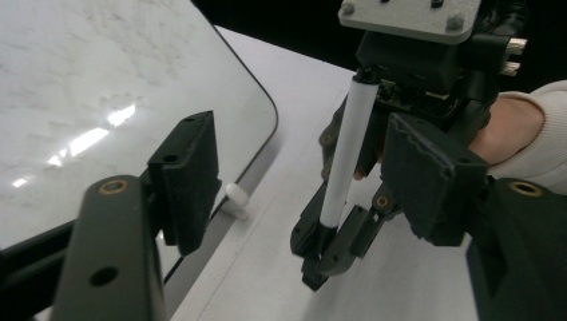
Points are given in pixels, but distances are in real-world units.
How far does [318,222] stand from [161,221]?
94 millimetres

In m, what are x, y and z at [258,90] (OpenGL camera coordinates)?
(-0.026, 0.072, -0.297)

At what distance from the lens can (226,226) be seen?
0.253m

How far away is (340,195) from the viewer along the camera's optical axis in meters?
0.143

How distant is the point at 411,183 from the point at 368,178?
8.79 inches

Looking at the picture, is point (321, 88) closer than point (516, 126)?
No

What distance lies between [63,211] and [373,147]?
181 mm

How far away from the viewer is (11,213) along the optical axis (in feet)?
0.484

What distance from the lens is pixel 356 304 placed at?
0.728ft

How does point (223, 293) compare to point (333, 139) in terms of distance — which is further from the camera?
point (223, 293)

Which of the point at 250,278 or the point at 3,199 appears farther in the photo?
the point at 250,278

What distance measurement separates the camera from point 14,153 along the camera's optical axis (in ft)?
0.506

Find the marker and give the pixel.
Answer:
(344, 146)

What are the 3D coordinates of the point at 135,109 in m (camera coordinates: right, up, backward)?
(-0.105, 0.037, -0.205)

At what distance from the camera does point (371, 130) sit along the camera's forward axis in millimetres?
167

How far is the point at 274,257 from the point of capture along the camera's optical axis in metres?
0.240

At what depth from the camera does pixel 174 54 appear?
0.787ft

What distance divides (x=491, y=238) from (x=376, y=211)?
0.291ft
